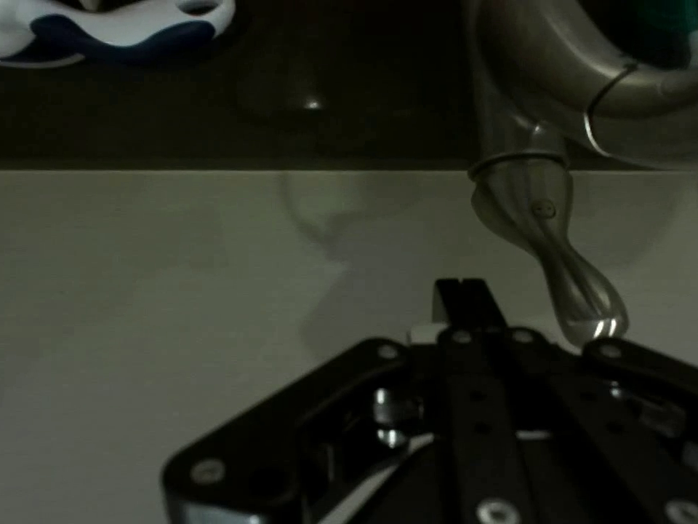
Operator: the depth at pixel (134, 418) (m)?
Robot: 0.353 metres
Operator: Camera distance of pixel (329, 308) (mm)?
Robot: 361 millimetres
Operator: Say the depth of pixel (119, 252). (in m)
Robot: 0.364 metres
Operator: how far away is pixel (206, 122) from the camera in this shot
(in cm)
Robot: 35.8 centimetres
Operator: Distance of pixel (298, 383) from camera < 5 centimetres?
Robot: no
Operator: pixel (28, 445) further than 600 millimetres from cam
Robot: no
